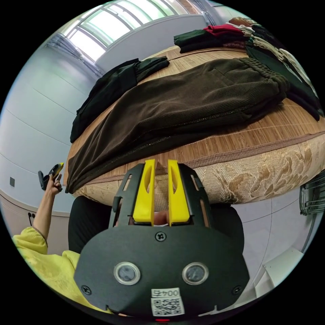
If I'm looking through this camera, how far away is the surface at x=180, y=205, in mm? ~68 mm
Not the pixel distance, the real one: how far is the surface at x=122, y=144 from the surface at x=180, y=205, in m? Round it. ~0.22 m
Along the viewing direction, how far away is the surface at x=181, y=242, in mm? ~42 mm
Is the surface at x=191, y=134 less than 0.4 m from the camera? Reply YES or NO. YES
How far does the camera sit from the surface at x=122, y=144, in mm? ~229 mm
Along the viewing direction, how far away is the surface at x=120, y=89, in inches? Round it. ~17 in
